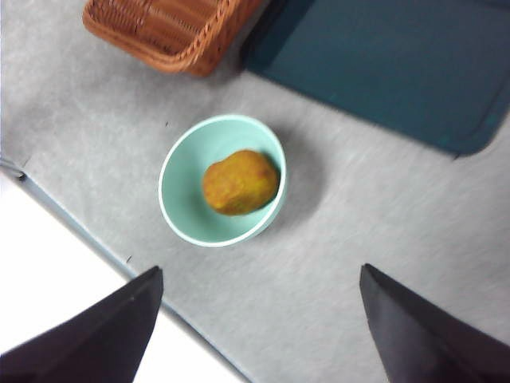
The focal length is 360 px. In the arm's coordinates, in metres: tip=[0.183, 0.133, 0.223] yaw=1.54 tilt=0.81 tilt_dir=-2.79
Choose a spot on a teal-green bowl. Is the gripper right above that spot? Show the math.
Teal-green bowl: at (218, 136)
Where the gripper would land: (347, 307)
Error right in the image: about -0.101 m
Error up in the image: about 0.153 m
Image right, in the arm's axes = (cos(yaw), sin(yaw)) = (cos(1.54), sin(1.54)) = (0.031, 1.000)
Image up, in the arm's axes = (-sin(yaw), cos(yaw)) = (-1.000, 0.031)
Move = error right * image right + error up * image up = -0.101 * (0.031, 1.000) + 0.153 * (-1.000, 0.031) = (-0.156, -0.096) m
New position = tip + move = (0.183, 0.133) + (-0.156, -0.096) = (0.027, 0.037) m
Length of the move = sqrt((-0.156)^2 + (-0.096)^2) = 0.183 m
Lined up (within 0.02 m)? 0.183 >= 0.02, so no
